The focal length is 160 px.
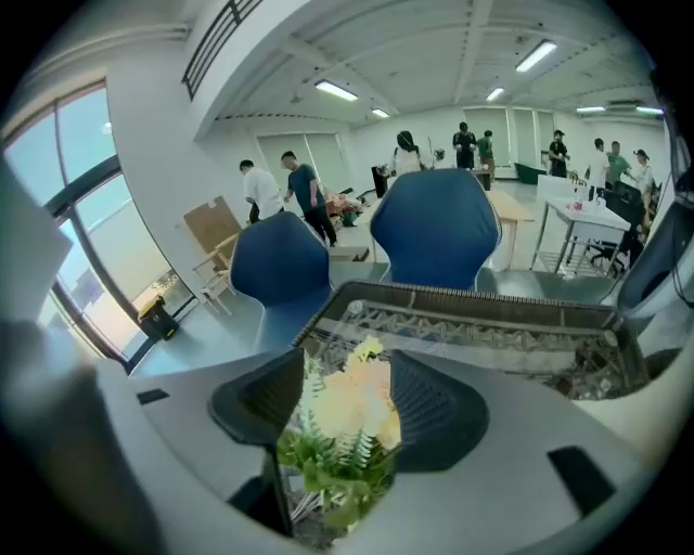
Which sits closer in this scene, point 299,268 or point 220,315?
point 299,268

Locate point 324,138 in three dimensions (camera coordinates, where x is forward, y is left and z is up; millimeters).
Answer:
(4102, 658, 4112)

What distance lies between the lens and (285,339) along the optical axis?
607 millimetres

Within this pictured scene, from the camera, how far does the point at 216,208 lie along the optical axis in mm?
2031

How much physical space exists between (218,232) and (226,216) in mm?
289

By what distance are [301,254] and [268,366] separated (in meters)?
0.63

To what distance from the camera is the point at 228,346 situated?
1.29m

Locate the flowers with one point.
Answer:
(345, 412)

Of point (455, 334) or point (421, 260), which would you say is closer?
point (455, 334)

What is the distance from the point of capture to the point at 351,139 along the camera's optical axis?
16.154 feet

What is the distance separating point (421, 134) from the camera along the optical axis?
3896mm

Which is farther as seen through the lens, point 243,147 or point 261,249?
point 243,147

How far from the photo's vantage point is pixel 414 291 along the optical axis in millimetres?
316

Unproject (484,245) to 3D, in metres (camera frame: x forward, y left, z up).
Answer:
(0.417, -0.426, 0.089)

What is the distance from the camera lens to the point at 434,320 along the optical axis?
0.26 m

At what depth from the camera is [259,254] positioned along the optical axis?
0.67 meters

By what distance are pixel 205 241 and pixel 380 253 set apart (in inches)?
98.40

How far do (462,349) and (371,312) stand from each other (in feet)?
0.57
